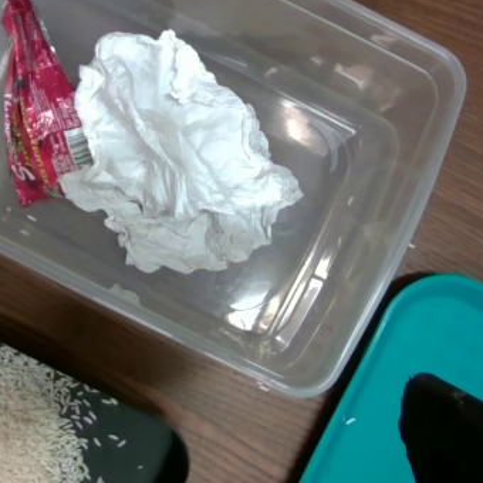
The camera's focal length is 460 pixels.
width of the white tissue at (189,189) less than 8.7 cm?
Answer: no
Would a person carrying the white tissue at (189,189) over to the red wrapper at (47,144) have to move it toward the right or the left side of the photo?
Answer: left
